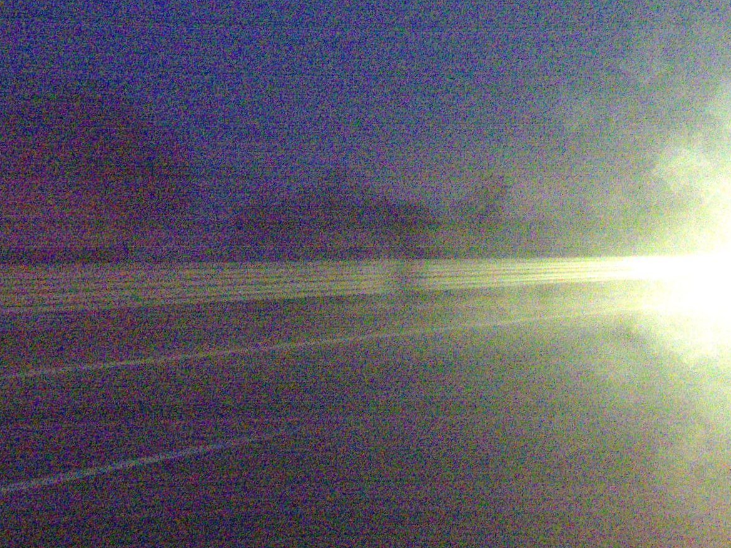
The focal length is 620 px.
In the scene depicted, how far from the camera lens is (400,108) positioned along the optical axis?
5.86ft

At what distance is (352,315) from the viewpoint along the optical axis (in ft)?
43.7

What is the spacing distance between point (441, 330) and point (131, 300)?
5369 mm

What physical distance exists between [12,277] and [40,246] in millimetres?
3137

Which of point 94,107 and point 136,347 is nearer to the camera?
point 136,347

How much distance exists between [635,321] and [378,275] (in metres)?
5.63

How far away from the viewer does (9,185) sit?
1291 centimetres

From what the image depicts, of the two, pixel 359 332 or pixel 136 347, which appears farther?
pixel 359 332

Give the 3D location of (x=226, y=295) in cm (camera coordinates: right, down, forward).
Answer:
(-258, 39, 1228)

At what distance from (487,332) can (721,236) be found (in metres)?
23.4

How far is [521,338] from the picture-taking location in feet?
31.5

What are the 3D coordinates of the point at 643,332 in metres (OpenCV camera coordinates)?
(4.73, 0.98, 10.08)

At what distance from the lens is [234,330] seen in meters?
11.7

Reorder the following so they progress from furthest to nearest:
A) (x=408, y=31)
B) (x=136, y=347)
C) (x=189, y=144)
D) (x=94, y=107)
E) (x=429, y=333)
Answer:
(x=189, y=144) → (x=94, y=107) → (x=429, y=333) → (x=136, y=347) → (x=408, y=31)

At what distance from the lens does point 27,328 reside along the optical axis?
10.6 m

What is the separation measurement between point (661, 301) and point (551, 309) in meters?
3.93

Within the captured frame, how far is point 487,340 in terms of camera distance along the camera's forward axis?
30.9 ft

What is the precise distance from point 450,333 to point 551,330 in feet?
5.86

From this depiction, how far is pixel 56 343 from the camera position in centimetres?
1059

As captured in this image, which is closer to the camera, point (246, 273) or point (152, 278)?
point (152, 278)

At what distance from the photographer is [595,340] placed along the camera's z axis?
9.24 m

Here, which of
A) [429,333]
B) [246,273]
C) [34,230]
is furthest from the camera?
[34,230]

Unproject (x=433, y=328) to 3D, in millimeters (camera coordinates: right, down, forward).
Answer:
(1203, 924, 10811)
